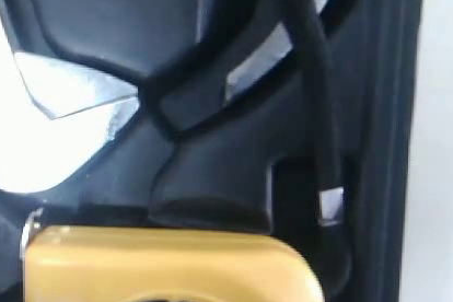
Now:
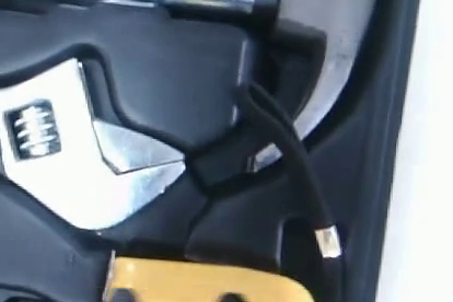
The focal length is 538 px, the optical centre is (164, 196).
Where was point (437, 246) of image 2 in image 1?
out of view
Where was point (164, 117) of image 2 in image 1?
[108, 41]
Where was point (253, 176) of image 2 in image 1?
[228, 107]
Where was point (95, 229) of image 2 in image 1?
[33, 193]
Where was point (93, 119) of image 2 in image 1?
[15, 51]
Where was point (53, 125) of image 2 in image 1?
out of view
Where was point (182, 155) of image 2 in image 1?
[134, 89]
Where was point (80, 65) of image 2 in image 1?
out of view
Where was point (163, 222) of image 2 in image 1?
[122, 180]
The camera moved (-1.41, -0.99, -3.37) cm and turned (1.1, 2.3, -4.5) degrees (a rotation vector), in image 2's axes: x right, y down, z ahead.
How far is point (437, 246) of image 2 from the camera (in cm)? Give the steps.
Same point in image 1: out of view, so can't triangulate
Depth by eye ≈ 17.6 cm
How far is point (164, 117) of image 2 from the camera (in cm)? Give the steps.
Same point in image 1: (108, 41)
Lens distortion: small
Corrected for the turn = (108, 41) rotated by (-1.1, -2.3, 4.5) degrees = (98, 47)
Parallax in y = 47 − 117 = -70 px
Pixels from centre = 47 − 196 = -149 px
Depth = (focal length × move down − pixels from centre × move ahead) / parallax = (538 × (-0.99) − (-149) × (-3.37)) / (-70) = (-532.62 − 502.13) / (-70) = -1034.75 / (-70) = 14.8 cm
